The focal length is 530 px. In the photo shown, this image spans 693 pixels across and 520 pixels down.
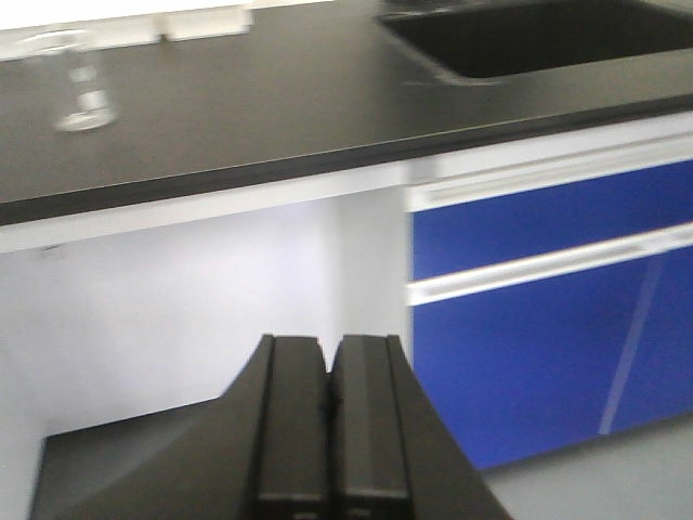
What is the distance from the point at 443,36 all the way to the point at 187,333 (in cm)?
79.7

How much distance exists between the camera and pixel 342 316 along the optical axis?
123.1cm

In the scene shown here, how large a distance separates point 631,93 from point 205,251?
2.478 feet

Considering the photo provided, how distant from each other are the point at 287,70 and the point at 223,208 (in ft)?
0.944

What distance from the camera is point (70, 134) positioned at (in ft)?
1.973

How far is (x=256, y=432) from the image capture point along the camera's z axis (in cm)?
8.2

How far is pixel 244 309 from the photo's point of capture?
3.814 feet

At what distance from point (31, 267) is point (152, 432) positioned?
1.698ft

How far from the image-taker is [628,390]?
0.952 m

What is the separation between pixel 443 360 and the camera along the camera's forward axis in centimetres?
75.3

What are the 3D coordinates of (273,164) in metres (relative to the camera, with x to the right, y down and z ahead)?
(-0.059, -0.070, 0.521)

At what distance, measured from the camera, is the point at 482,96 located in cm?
62.1

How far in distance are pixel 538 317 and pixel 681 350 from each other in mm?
251

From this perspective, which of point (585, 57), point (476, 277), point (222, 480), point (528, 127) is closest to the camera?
point (222, 480)

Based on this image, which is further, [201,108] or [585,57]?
[585,57]

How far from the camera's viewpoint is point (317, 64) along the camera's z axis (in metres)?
0.761

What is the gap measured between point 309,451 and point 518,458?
1054 mm

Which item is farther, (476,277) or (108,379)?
(108,379)

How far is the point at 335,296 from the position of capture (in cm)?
120.4

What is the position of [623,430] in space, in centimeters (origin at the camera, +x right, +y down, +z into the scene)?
(60.0, 40.6, 112.0)

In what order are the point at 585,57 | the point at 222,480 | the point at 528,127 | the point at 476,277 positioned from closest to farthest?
the point at 222,480 < the point at 528,127 < the point at 476,277 < the point at 585,57

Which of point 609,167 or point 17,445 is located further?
point 17,445

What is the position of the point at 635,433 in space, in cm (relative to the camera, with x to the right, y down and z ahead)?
(65.8, 43.4, 117.9)
